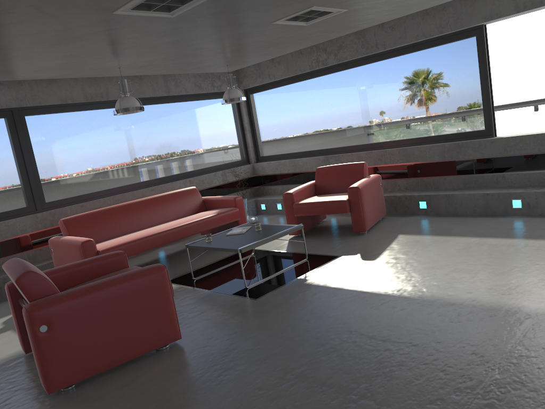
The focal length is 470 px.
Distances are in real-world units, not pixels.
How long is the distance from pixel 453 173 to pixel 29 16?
5.61 metres

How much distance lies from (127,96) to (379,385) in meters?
4.65

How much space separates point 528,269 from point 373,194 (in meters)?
2.68

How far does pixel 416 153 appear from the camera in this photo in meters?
7.15

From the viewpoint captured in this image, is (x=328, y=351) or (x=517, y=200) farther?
(x=517, y=200)

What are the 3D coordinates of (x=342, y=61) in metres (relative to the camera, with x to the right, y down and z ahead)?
(1.13, -2.33, 7.67)

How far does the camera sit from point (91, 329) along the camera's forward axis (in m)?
3.38

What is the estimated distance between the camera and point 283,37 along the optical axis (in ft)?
18.8

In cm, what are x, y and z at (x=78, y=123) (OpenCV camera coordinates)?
(-298, -125, 727)

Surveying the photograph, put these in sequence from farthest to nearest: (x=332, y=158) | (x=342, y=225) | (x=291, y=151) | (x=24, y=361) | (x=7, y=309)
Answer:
(x=291, y=151) → (x=332, y=158) → (x=342, y=225) → (x=7, y=309) → (x=24, y=361)

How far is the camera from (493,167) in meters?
6.42

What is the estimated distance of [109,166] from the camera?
7623 millimetres

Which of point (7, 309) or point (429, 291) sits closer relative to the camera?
point (429, 291)

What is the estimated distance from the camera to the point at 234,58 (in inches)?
264

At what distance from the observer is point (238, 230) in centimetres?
581

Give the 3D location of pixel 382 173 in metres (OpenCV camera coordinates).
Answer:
(1.77, -0.51, 7.63)

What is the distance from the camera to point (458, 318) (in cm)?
344

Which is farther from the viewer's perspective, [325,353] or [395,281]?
[395,281]

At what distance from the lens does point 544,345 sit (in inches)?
113

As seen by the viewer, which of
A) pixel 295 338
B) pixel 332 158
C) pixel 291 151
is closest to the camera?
pixel 295 338

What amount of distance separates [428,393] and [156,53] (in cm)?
453

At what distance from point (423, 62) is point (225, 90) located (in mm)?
3840

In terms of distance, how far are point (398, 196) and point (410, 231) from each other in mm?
1124
